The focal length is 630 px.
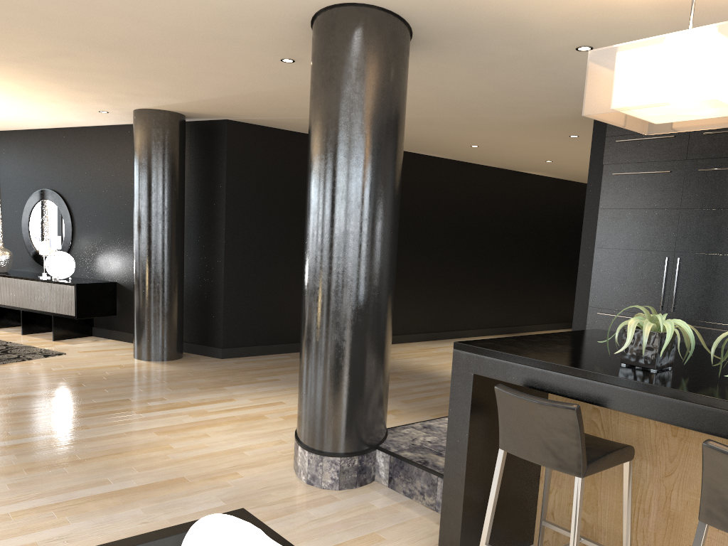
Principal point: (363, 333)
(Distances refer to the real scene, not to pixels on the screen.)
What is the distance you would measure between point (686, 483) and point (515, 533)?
0.85 m

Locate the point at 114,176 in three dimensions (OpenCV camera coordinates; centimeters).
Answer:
(-316, -198, 796)

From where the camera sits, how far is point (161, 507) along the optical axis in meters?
3.39

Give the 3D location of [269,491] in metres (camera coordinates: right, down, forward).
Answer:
(-0.55, 0.93, 3.69)

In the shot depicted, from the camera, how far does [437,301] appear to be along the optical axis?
31.6 ft

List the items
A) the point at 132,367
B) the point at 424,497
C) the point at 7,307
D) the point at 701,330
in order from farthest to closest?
the point at 7,307 > the point at 132,367 > the point at 701,330 > the point at 424,497

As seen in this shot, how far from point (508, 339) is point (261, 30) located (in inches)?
98.2

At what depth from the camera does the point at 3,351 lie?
7079 mm

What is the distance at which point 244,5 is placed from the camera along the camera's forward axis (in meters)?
3.47

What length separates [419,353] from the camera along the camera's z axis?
848 cm

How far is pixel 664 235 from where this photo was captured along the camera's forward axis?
511 centimetres

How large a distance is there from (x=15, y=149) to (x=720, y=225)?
8.79 m

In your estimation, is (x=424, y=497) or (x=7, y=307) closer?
(x=424, y=497)

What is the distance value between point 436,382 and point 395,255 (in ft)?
10.3

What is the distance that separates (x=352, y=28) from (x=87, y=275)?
20.5 ft

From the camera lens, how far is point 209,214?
7293mm

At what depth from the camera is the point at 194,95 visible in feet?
19.3

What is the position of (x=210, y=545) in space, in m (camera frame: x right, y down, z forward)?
(-0.36, 0.50, 1.47)

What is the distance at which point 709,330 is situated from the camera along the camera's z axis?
4884mm

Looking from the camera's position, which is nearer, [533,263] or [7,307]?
[7,307]

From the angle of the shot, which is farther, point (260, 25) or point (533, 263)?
point (533, 263)

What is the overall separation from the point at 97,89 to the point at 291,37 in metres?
2.80

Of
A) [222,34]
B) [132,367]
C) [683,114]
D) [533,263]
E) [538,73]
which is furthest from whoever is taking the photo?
[533,263]
